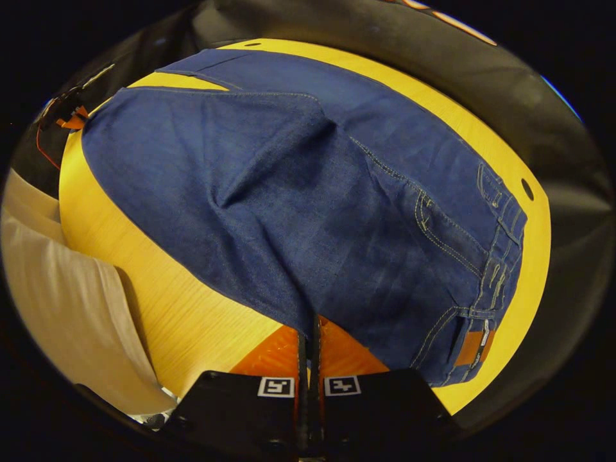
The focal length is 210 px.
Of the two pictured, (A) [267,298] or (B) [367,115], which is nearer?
(A) [267,298]

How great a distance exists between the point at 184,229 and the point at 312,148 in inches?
5.16

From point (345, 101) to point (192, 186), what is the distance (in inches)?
7.08

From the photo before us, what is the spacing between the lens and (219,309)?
0.141m

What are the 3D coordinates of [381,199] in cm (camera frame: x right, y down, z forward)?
(6.0, -2.9, 15.9)

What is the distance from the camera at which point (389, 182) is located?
161mm

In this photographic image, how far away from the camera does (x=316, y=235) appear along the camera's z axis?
0.149 metres

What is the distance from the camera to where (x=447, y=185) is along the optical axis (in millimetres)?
165

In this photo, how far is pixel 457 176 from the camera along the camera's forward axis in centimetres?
16.9

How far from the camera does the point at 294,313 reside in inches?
4.97

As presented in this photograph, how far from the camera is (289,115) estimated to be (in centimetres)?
16.2

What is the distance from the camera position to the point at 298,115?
0.160 metres

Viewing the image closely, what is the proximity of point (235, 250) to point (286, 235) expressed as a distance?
0.039m

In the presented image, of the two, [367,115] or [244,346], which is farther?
[367,115]

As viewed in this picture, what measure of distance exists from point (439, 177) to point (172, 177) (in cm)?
25.6

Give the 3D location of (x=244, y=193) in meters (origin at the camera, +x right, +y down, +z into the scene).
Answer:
(-0.049, -0.033, 0.152)
